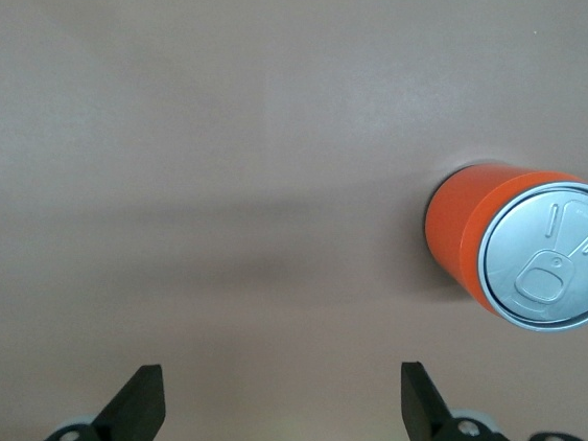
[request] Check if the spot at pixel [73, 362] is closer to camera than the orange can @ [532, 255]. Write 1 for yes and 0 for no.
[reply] 0
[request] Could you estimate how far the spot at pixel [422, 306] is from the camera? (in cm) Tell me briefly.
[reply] In camera coordinates, the spot at pixel [422, 306] has a depth of 64.5 cm.
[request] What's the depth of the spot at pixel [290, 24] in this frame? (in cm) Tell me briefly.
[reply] From the viewpoint of this photo, the spot at pixel [290, 24] is 57.8 cm away.
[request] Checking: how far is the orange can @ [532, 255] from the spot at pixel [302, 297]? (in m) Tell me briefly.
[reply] The 3D distance between the orange can @ [532, 255] and the spot at pixel [302, 297] comes to 0.351 m.
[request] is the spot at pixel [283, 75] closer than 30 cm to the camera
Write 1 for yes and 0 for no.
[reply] 0
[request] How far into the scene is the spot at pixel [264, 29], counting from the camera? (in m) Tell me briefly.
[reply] The estimated depth of the spot at pixel [264, 29] from the camera is 0.582 m.
